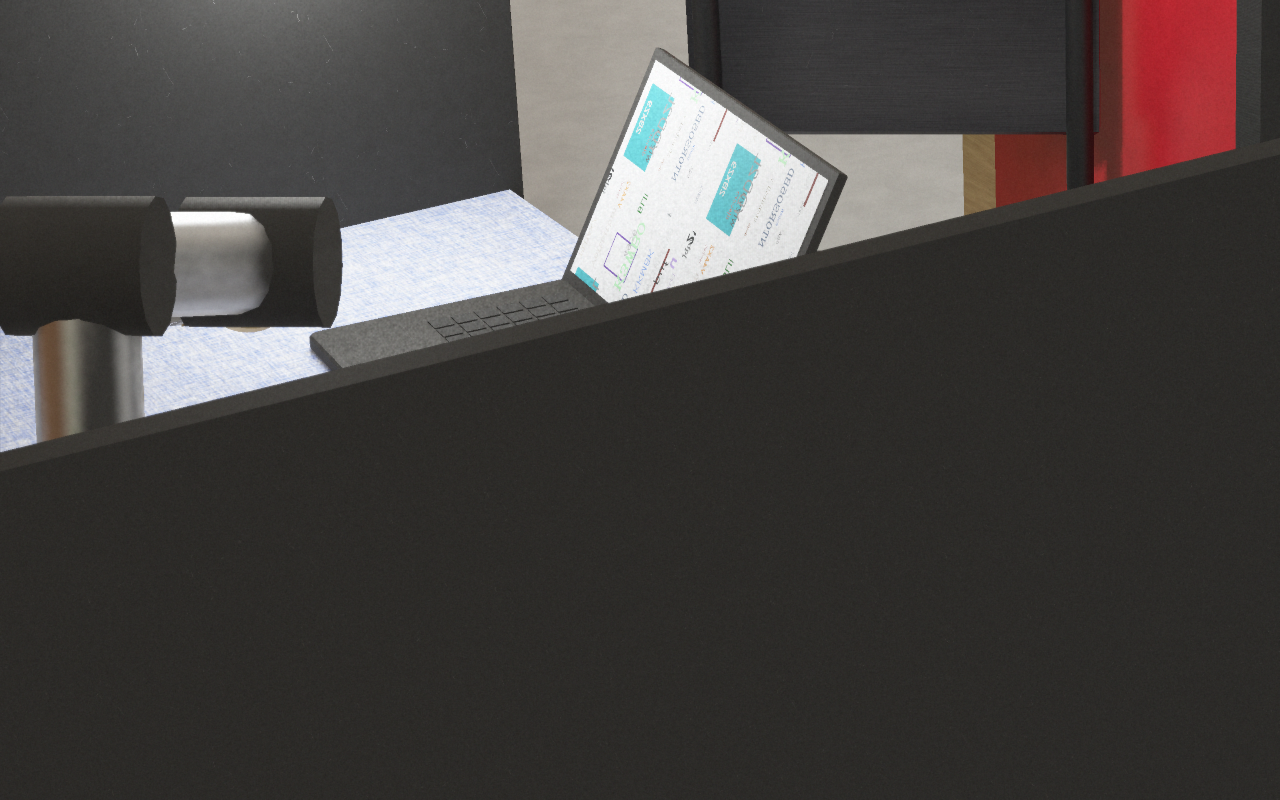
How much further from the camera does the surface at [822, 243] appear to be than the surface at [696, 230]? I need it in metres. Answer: Roughly 2.43 m.
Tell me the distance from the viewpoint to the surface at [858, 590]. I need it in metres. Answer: Roughly 1.98 m.
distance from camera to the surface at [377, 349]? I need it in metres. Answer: Roughly 2.95 m.
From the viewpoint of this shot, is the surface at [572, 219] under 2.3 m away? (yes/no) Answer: No.
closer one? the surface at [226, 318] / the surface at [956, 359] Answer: The surface at [956, 359].
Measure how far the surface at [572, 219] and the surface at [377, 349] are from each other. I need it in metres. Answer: Roughly 2.52 m.
